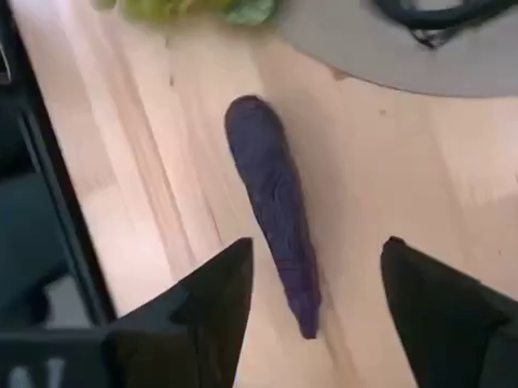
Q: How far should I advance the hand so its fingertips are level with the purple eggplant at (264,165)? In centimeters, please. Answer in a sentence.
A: Along where the gripper points, the separation between its tips and the purple eggplant is 10.2 cm.
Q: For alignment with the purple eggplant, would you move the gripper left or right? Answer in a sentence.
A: The side of the gripper that the purple eggplant is on is the left.
